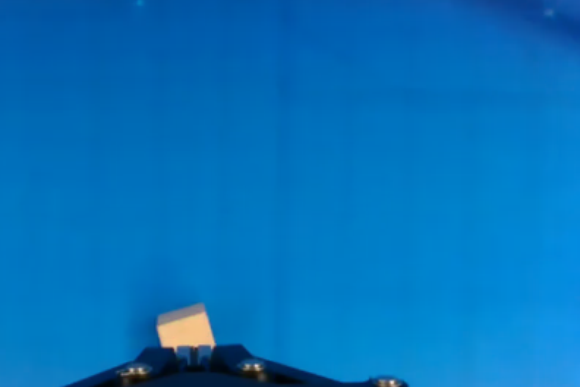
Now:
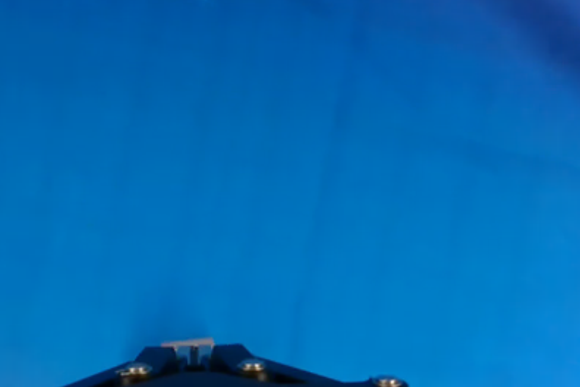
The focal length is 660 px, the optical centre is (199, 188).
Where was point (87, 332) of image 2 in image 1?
[96, 336]
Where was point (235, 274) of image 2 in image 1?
[217, 258]
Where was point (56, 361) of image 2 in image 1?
[74, 368]
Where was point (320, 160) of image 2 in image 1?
[272, 139]
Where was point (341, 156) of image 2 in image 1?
[291, 131]
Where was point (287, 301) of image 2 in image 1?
[269, 271]
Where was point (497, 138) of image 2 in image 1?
[429, 84]
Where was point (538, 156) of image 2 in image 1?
[471, 92]
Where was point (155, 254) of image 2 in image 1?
[142, 255]
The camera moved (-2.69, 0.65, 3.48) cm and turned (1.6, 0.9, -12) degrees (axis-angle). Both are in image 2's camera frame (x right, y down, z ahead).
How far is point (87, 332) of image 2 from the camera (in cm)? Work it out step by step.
In image 1: (96, 336)
Lens distortion: small
Without the rotation = (96, 336) rotated by (-1.6, -0.9, 12) degrees = (54, 330)
Disparity in x = 54 - 87 = -33 px
Pixels from centre = 54 - 199 = -145 px
Depth = (focal length * move right - pixels from centre * move ahead) / disparity = (660 * (-2.69) - (-145) * 3.48) / (-33) = (-1775.4 - (-504.6)) / (-33) = -1270.8 / (-33) = 38.5 cm
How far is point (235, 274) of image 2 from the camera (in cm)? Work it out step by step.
In image 1: (217, 258)
Lens distortion: small
Without the rotation = (217, 258) rotated by (-1.6, -0.9, 12) degrees = (190, 278)
Disparity in x = 190 - 235 = -45 px
Pixels from centre = 190 - 199 = -9 px
Depth = (focal length * move right - pixels from centre * move ahead) / disparity = (660 * (-2.69) - (-9) * 3.48) / (-45) = (-1775.4 - (-31.32)) / (-45) = -1744.08 / (-45) = 38.8 cm
